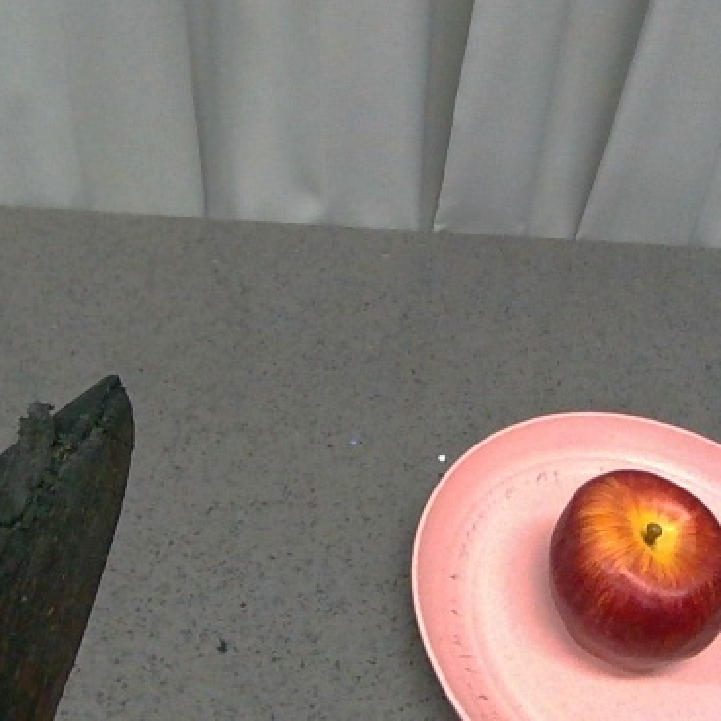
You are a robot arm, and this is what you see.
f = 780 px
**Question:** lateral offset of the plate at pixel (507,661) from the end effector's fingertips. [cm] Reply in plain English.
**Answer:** 5.0 centimetres to the right, approximately.

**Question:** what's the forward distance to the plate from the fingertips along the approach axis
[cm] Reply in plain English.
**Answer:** Something like 14.0 centimetres.

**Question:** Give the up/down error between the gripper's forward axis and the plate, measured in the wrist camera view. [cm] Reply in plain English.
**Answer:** Just 27.2 centimetres down.

